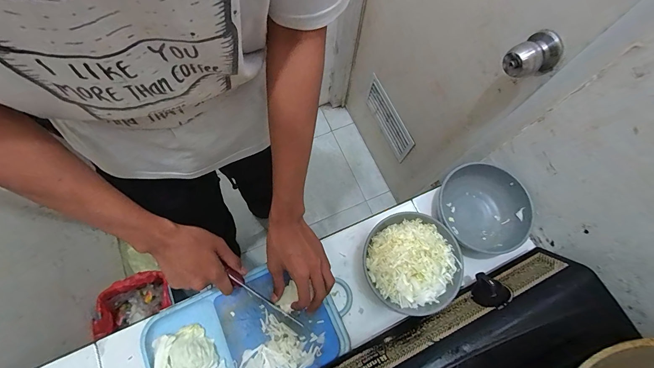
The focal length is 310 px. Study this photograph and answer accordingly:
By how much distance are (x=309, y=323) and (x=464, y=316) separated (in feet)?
0.795

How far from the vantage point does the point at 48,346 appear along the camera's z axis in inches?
30.13

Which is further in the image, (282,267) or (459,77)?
(459,77)

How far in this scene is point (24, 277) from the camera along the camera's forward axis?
31.57 inches

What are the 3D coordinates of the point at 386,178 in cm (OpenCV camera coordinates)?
(28.3, -2.7, 146.5)

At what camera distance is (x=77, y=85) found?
0.280m

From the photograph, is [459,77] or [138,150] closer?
[138,150]

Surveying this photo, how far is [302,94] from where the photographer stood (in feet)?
1.206

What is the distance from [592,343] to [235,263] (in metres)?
0.514

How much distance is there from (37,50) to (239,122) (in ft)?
0.839

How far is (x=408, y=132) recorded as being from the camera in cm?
107.5

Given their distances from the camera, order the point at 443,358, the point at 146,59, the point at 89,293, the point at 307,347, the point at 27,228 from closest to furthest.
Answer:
the point at 146,59, the point at 443,358, the point at 307,347, the point at 27,228, the point at 89,293

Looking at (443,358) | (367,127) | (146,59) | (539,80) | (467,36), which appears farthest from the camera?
(367,127)

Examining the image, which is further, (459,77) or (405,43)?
(405,43)

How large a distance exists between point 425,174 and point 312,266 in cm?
72.5

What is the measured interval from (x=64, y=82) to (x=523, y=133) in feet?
2.007

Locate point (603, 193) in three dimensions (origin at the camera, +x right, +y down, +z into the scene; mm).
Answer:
(381, 13, 426)

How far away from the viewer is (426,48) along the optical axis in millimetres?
855

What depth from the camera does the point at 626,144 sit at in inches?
14.85

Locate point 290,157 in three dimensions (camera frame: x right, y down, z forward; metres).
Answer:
(-0.049, -0.035, 0.409)

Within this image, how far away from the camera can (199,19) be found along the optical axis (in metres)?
0.250

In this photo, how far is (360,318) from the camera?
21.40 inches

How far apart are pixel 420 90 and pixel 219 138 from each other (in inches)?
26.98
